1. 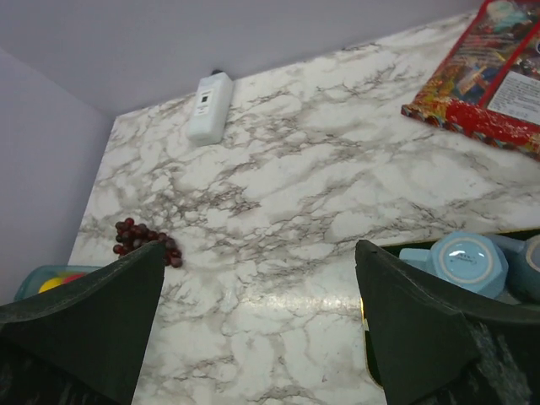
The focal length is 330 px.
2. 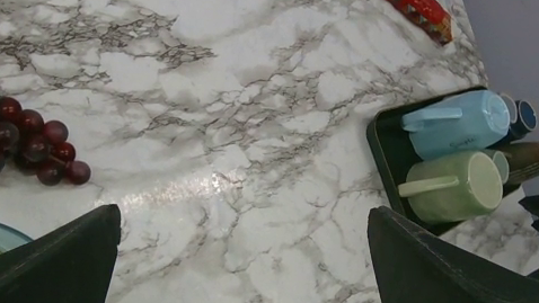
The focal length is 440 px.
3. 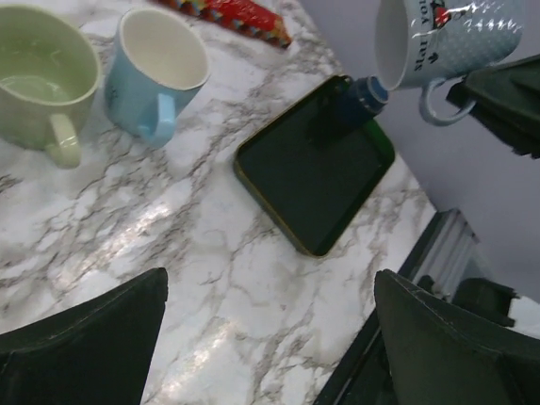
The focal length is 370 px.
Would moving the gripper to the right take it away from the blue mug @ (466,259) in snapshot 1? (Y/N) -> N
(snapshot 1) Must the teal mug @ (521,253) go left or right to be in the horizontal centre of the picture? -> Left
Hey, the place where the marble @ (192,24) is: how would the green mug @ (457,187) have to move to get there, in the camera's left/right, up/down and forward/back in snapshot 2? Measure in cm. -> Left: 31.0 cm; up: 18.0 cm; back: 5.0 cm
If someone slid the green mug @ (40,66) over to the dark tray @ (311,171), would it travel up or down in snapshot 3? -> Down
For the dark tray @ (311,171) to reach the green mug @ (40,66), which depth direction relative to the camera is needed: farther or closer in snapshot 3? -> Closer
